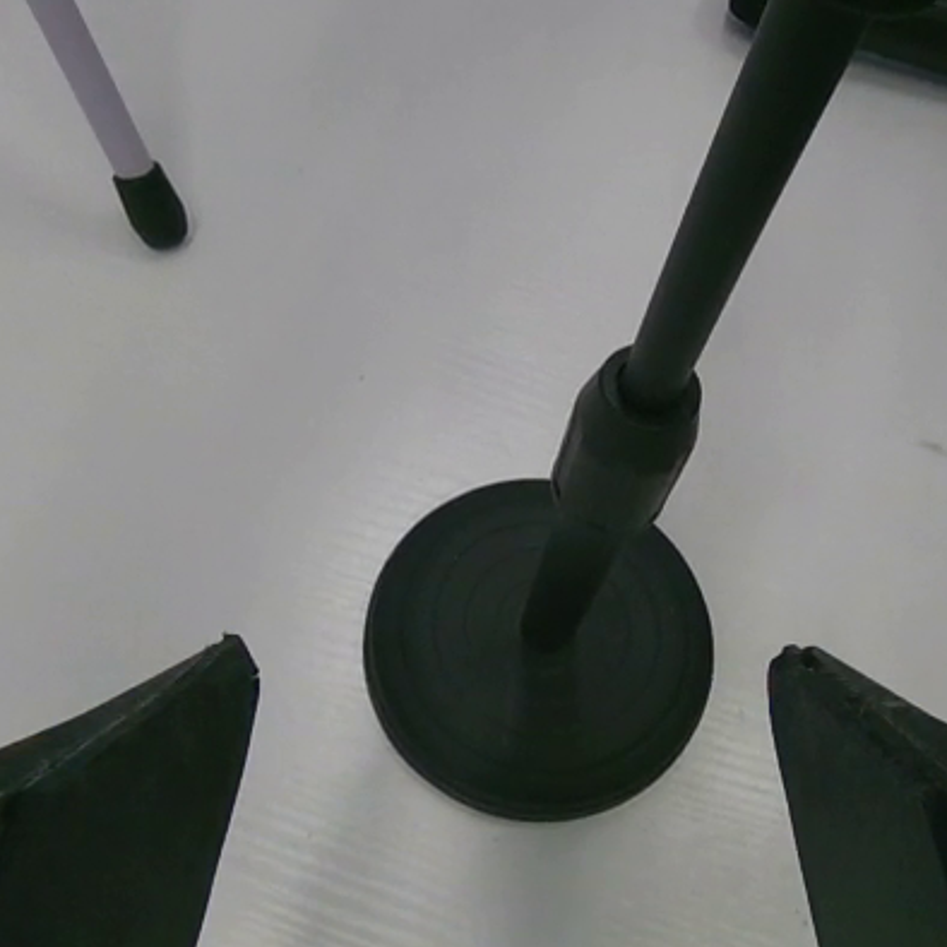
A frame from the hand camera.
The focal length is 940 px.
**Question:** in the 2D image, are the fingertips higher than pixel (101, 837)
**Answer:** yes

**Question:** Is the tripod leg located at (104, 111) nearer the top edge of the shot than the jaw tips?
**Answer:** yes

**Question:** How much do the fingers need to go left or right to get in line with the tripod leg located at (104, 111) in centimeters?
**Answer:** left: 14.2 cm

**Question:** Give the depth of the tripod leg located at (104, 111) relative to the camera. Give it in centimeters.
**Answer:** 30.8 cm

